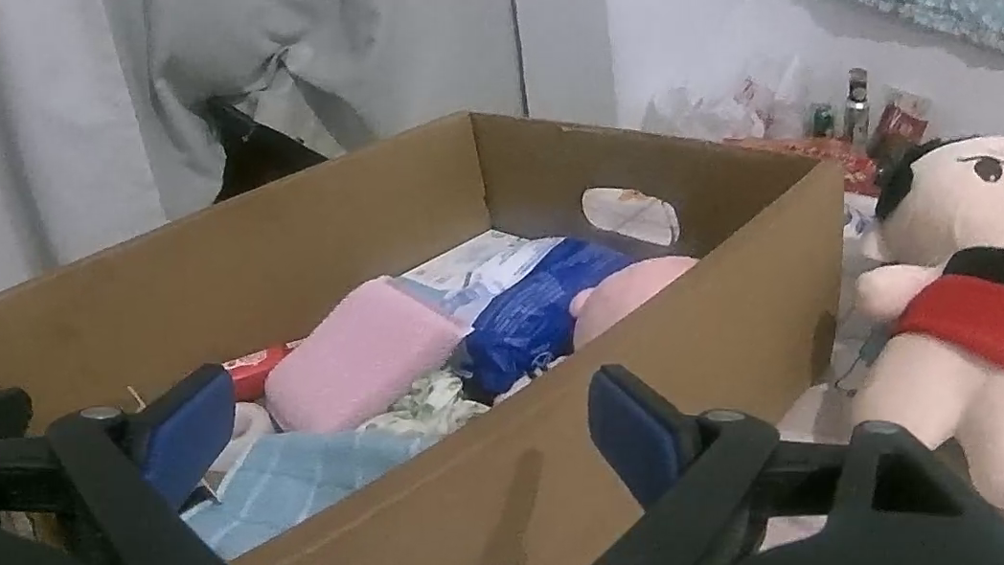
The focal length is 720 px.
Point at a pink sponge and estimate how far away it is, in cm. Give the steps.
Location: (380, 338)
Edges: (295, 430), (422, 302)
Size in the image = √((422 - 295)² + (430 - 302)²) = 180 px
Physical size ≈ 10.1 cm
Depth = focal length · physical size / size in the image = 720 · 10.1 / 180 = 40.4 cm
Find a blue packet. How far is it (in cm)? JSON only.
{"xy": [524, 329], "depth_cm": 38.6}
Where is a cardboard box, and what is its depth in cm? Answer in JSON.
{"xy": [247, 273], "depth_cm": 43.7}
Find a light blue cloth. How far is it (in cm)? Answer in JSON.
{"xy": [290, 476], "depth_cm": 33.8}
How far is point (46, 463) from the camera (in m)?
0.081
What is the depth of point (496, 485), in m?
0.207
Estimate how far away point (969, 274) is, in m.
0.252
